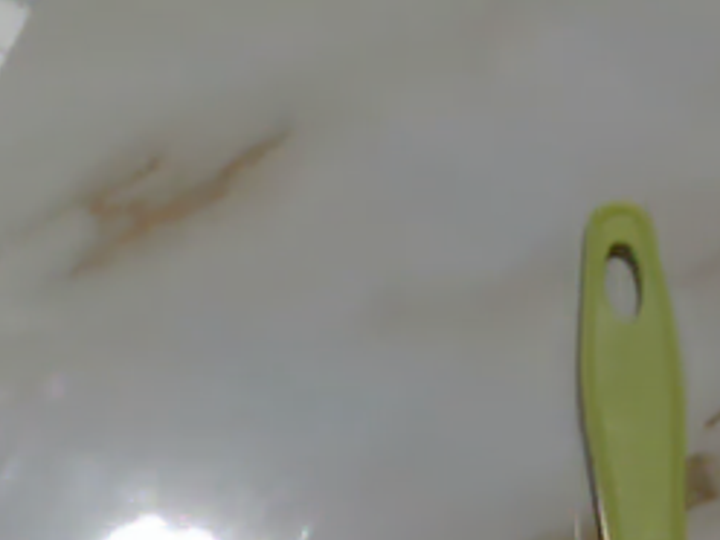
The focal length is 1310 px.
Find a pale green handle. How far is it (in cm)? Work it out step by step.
Pixel: (628, 361)
Endpoints: (589, 444), (684, 438)
Size in the image = √((684 − 589)² + (444 − 438)²) = 95 px
Actual size ≈ 1.5 cm
Depth = focal length × actual size / size in the image = 1310 × 1.5 / 95 = 20.7 cm
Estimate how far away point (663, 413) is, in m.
0.212
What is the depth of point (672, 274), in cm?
23.5
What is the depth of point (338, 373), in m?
0.227
